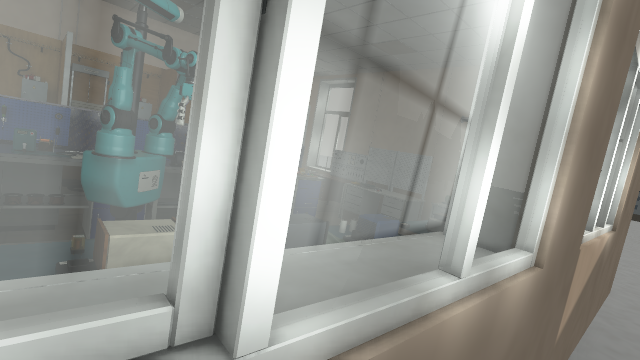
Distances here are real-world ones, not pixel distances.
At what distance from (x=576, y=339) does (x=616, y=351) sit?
418.8cm

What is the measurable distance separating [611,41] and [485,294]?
46.78 inches

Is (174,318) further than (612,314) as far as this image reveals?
No

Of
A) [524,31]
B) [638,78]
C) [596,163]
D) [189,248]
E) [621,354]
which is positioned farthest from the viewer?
[621,354]

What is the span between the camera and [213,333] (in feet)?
1.345

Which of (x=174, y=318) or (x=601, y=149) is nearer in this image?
(x=174, y=318)

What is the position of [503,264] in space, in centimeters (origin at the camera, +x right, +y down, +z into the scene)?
(58.8, 27.1, 101.2)

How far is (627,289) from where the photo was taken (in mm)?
9176

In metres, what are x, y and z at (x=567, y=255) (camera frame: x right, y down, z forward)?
(1.236, 0.377, 1.576)

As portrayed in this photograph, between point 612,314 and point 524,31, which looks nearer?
point 524,31

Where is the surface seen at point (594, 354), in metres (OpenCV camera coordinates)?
(4.456, 2.833, 5.125)

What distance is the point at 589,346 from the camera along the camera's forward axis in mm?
5363

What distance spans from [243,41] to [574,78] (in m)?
1.337

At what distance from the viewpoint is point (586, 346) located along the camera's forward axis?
5344 millimetres

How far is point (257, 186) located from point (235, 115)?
0.088 meters

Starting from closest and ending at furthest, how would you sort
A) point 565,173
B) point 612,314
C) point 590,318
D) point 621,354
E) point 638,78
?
point 565,173 < point 638,78 < point 590,318 < point 621,354 < point 612,314

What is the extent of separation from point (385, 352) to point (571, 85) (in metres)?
1.228

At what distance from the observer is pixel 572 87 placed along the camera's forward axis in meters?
1.178

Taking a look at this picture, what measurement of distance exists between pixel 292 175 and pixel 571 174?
136.6 cm

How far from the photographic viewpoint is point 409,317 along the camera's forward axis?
65.2 centimetres

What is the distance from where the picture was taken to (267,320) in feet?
1.311

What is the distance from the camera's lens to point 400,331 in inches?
24.41

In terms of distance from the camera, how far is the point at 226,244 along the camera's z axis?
1.300 ft
